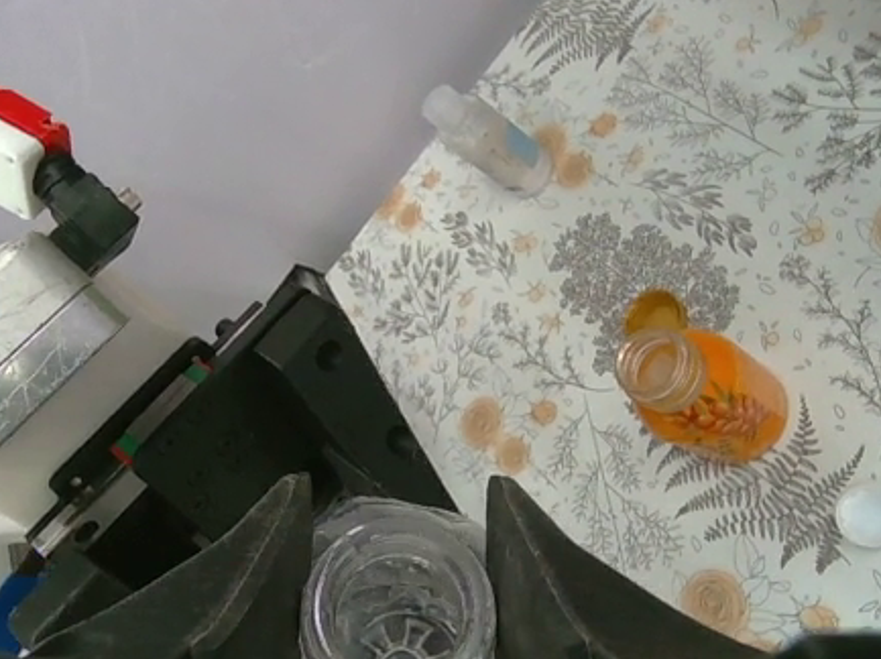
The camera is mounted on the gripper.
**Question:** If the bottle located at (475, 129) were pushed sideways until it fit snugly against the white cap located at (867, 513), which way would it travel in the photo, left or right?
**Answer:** right

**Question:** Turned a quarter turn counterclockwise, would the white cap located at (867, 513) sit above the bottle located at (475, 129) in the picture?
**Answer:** yes

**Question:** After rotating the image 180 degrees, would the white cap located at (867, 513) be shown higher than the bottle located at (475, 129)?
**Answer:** yes

